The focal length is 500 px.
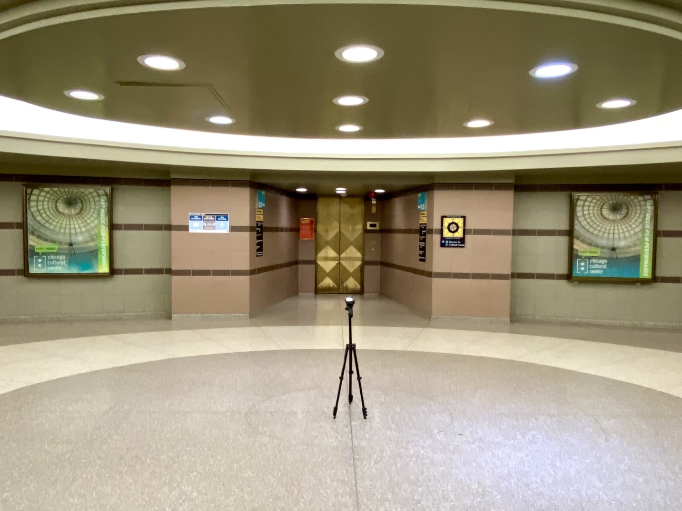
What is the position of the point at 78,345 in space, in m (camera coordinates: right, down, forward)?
(-4.09, 1.40, 7.86)

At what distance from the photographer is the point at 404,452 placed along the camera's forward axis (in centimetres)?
400

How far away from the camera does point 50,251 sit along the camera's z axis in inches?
392

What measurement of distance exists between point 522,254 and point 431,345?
12.4ft

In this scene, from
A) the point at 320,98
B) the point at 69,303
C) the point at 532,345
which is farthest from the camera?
the point at 69,303

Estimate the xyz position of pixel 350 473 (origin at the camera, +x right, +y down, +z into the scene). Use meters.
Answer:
(0.07, 1.58, 3.64)

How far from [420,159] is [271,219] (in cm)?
421

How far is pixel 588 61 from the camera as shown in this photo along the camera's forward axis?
3.77 m

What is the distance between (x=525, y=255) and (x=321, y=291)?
6.36 m

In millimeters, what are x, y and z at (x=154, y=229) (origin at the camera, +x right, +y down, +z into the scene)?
(-3882, -537, 10540)

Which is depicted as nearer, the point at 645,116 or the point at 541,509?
the point at 541,509

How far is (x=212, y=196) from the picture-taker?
1027 cm

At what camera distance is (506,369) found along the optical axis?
262 inches

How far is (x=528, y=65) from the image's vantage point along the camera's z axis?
3899mm

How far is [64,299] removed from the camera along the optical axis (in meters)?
10.1

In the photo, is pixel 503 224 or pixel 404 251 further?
pixel 404 251

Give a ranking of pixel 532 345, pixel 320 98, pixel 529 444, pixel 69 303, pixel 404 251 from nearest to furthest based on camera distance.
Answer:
pixel 529 444, pixel 320 98, pixel 532 345, pixel 69 303, pixel 404 251

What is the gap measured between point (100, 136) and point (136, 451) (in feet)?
21.1

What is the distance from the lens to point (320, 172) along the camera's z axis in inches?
394

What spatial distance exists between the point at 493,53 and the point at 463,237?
7.06 meters

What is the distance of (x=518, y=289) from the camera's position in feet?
35.1

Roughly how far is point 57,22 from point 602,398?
5980mm

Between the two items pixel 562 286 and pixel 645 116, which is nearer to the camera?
pixel 645 116
